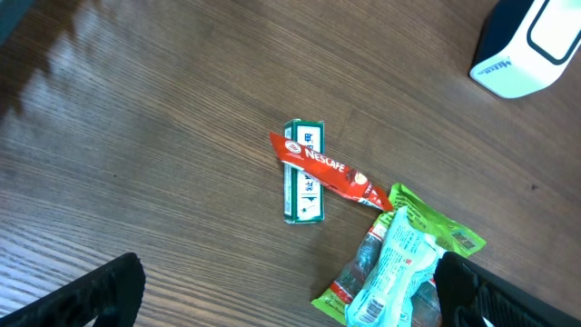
fingertip distance (the snack packet at column 458, row 240):
13 in
lateral correction for the red sachet:
Right
the red sachet forward distance from tips along the gripper's axis:
7 in
